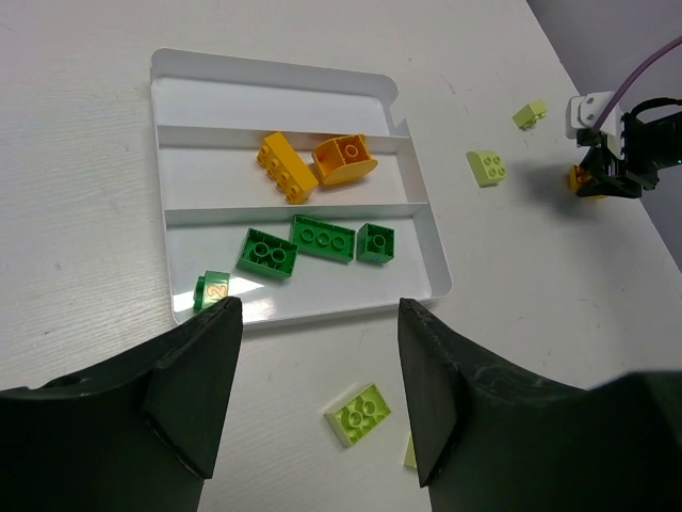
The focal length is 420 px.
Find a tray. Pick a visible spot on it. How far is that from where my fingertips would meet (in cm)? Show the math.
Where the fingertips would meet: pixel (318, 307), depth ≈ 14.9 cm
Tray: pixel (216, 104), depth ≈ 42.2 cm
Forward = object depth - fingertip depth = 42.2 - 14.9 = 27.3 cm
Right of the fingertips ≈ -11.2 cm
Down from the fingertips ≈ -17.5 cm
Straight-line distance = √(forward² + right² + down²) = √(27.3² + (-11.2)² + (-17.5)²) = 34.3 cm
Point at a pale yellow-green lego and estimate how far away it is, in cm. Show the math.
Position in the image: (486, 164)
Edge pixels: (481, 151), (494, 183)
Span in pixels = √((494 - 481)² + (183 - 151)²) = 35 px
True span ≈ 4.4 cm
Depth = focal length · true span / span in pixels = 420 · 4.4 / 35 = 52.8 cm
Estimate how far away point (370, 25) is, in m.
0.548
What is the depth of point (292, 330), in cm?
37.8
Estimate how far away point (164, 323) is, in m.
0.339
